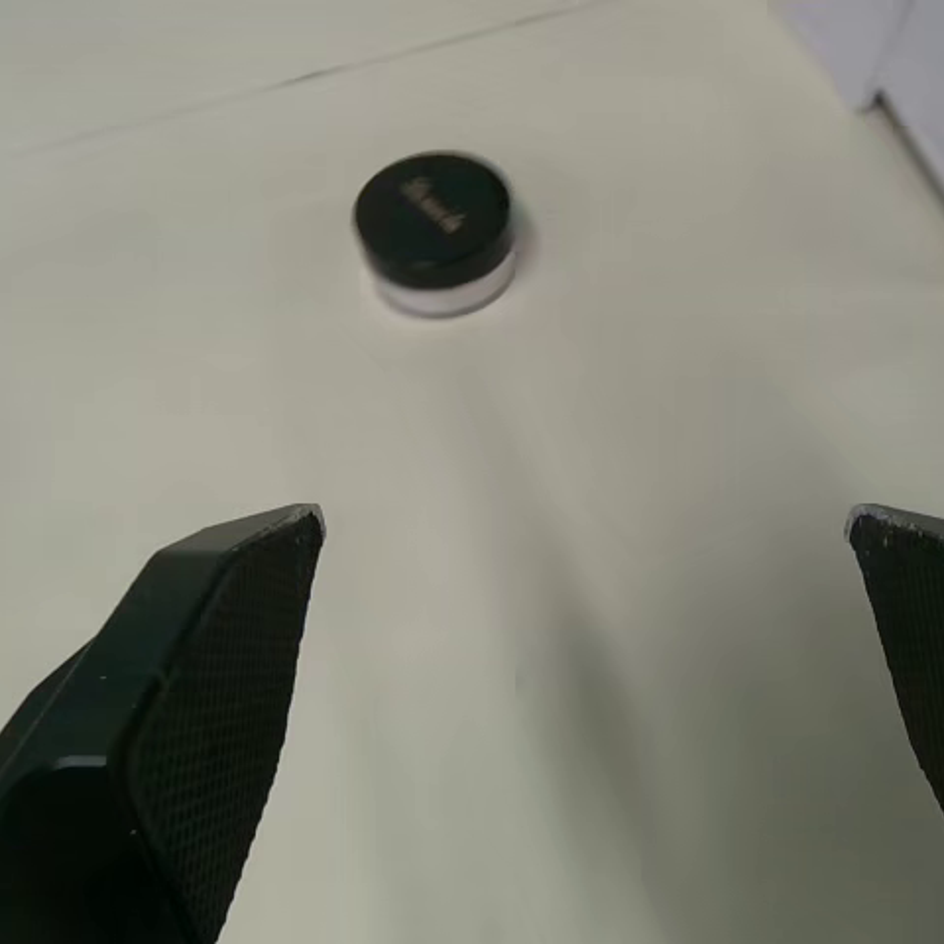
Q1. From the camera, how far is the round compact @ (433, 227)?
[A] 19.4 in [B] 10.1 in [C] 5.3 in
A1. [B] 10.1 in

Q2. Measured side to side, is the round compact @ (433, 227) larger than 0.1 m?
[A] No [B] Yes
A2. [A] No

